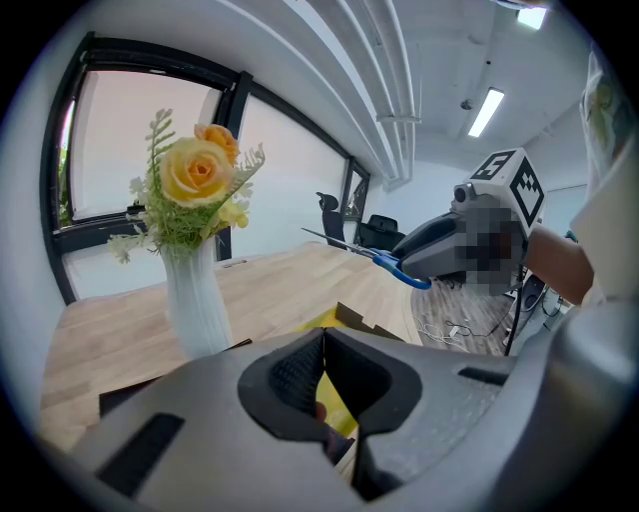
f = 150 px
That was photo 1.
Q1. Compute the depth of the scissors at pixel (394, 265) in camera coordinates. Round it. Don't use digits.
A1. Fifteen centimetres.

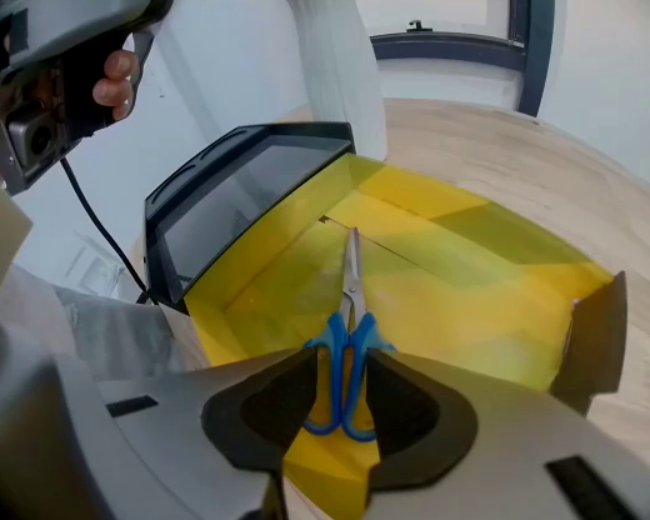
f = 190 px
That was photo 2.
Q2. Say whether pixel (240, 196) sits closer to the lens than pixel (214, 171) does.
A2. Yes.

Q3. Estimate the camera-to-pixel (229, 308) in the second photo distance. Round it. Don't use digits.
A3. Sixteen centimetres.

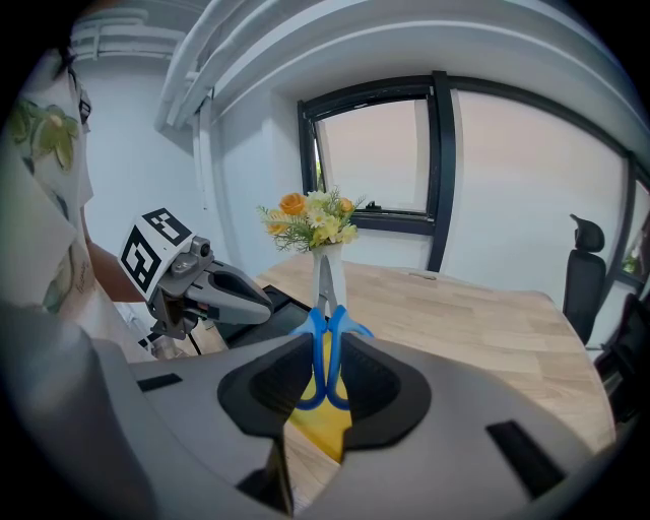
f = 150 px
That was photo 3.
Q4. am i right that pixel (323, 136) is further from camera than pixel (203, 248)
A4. Yes.

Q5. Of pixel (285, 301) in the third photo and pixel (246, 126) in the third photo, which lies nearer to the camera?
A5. Pixel (285, 301) in the third photo.

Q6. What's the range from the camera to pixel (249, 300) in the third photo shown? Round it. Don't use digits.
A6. Eighteen centimetres.

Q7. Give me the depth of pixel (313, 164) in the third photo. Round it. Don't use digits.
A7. One hundred five centimetres.

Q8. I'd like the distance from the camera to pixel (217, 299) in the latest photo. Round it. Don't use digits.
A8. Fifteen centimetres.

